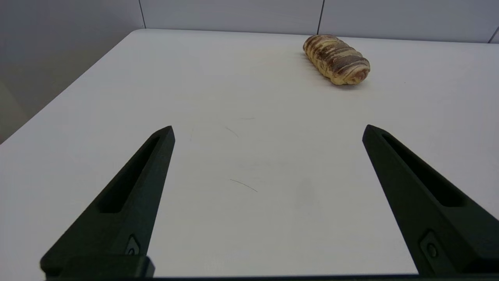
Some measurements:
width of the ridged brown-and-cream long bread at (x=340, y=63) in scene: 6.8 cm
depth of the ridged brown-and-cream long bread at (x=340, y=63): 39.2 cm
